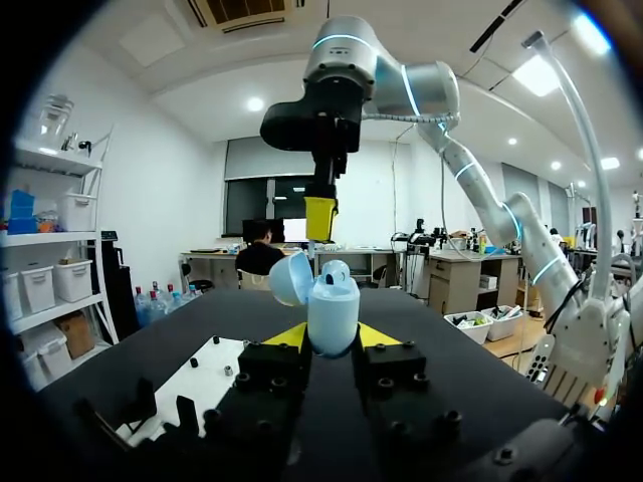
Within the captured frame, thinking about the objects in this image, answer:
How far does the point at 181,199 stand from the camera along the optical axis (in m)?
2.19

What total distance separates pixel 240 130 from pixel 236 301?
2.93m

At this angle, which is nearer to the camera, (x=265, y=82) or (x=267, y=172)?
(x=265, y=82)

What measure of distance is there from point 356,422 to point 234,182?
348.3cm

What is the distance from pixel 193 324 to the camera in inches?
14.41

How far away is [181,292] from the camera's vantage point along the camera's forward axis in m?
2.14

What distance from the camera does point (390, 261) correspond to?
2606mm

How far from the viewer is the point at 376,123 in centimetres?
247.0

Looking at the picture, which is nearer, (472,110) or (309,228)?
(309,228)

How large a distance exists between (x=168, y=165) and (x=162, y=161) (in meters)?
0.12

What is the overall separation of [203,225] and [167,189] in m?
0.95

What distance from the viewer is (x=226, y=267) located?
269.5cm

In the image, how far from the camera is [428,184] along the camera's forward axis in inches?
109.54

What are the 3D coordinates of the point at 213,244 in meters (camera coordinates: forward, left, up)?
(2.876, 1.788, 0.013)

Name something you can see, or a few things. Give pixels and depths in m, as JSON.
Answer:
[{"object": "light-blue earbud case", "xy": [334, 312], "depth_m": 0.094}]

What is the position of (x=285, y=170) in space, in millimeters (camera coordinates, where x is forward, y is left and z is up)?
(2961, 669, 1118)

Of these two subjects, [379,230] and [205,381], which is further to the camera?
[379,230]

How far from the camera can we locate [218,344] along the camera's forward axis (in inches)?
11.77
